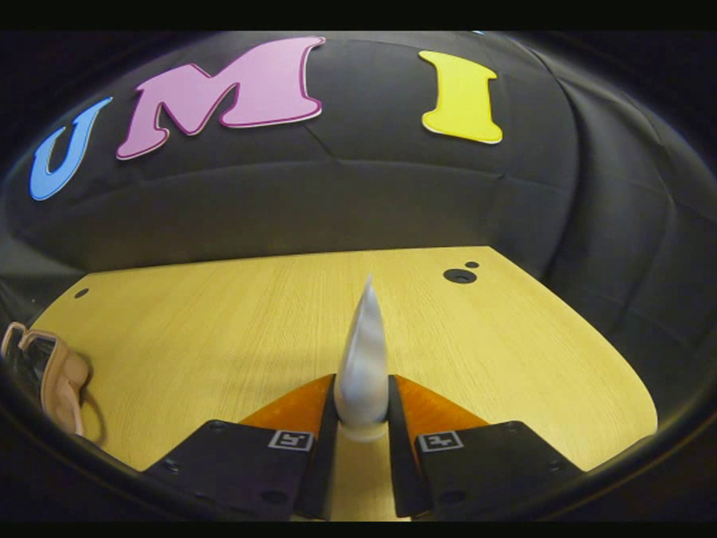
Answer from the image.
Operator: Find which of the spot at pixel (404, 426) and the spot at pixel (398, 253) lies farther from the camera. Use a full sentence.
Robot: Between the spot at pixel (404, 426) and the spot at pixel (398, 253), the one lying at greater depth is the spot at pixel (398, 253).
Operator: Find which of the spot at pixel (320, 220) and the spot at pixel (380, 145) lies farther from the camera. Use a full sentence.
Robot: Between the spot at pixel (320, 220) and the spot at pixel (380, 145), the one lying at greater depth is the spot at pixel (320, 220).
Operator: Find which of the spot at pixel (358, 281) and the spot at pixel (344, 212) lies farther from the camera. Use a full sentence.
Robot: Between the spot at pixel (358, 281) and the spot at pixel (344, 212), the one lying at greater depth is the spot at pixel (344, 212).
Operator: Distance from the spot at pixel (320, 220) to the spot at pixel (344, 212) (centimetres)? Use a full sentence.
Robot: The distance of the spot at pixel (344, 212) from the spot at pixel (320, 220) is about 5.1cm.
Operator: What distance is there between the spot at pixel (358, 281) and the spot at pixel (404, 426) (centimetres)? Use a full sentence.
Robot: Measured point to point, the spot at pixel (358, 281) and the spot at pixel (404, 426) are 32.5cm apart.
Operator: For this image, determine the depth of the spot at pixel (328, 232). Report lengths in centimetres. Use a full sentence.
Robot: From the viewpoint of this photo, the spot at pixel (328, 232) is 49.1cm away.
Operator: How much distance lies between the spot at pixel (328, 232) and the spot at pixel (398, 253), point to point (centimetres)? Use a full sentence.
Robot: The spot at pixel (328, 232) and the spot at pixel (398, 253) are 15.6cm apart.
